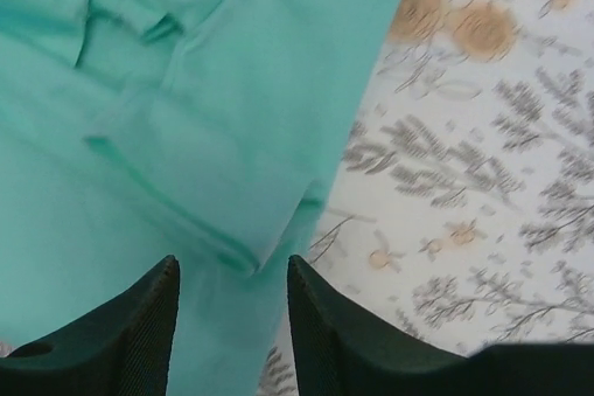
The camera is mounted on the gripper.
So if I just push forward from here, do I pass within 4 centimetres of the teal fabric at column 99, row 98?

no

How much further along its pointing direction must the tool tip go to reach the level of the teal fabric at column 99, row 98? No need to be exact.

5 inches

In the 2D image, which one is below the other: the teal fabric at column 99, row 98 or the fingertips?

the fingertips

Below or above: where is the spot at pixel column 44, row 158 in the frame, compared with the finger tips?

above

